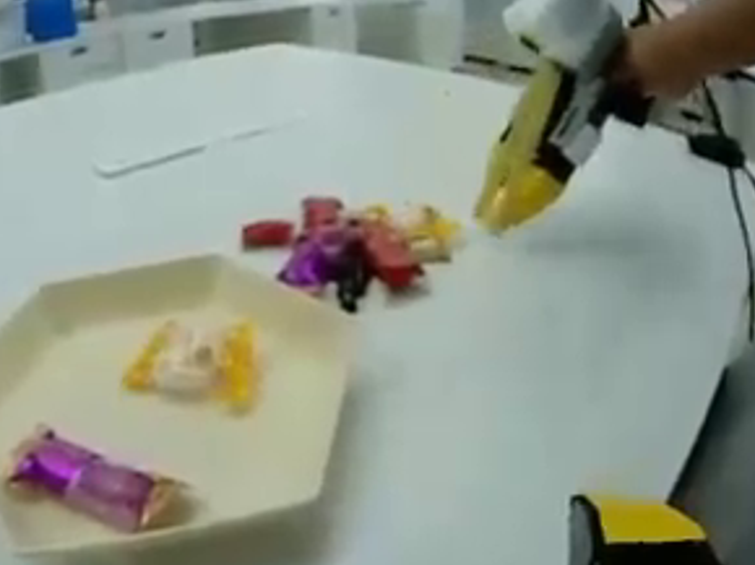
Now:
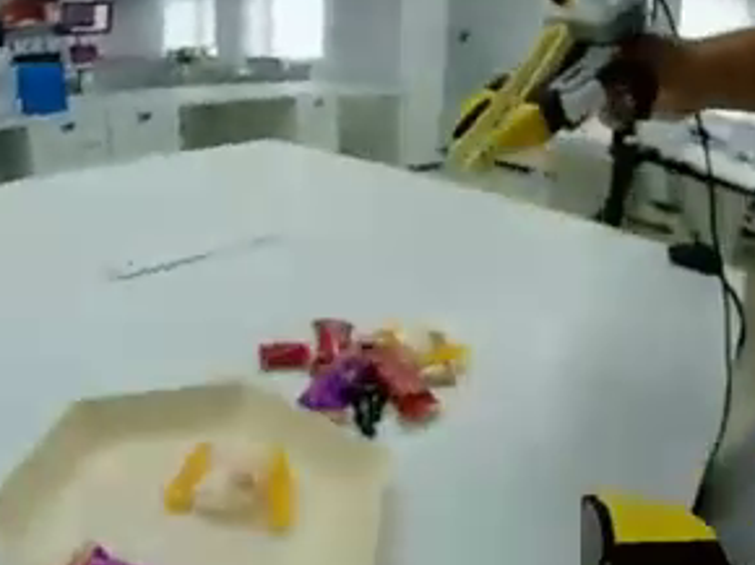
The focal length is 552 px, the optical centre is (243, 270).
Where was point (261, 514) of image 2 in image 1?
[221, 392]
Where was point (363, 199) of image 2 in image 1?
[367, 91]
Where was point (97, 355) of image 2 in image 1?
[78, 248]
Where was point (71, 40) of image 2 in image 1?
out of view
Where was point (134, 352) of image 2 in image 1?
[115, 242]
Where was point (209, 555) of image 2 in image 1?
[162, 434]
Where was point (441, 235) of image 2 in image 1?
[446, 121]
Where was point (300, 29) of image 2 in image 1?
out of view
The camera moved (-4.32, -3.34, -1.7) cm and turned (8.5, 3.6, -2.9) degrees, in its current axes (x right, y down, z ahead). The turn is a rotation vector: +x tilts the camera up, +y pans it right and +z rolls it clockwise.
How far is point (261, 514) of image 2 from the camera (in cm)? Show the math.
In image 1: (221, 392)
Lens distortion: too large to triangulate
Depth by eye ~ 28.4 cm
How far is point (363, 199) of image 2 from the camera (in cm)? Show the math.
In image 1: (367, 91)
Lens distortion: too large to triangulate
Depth by eye ~ 92.8 cm
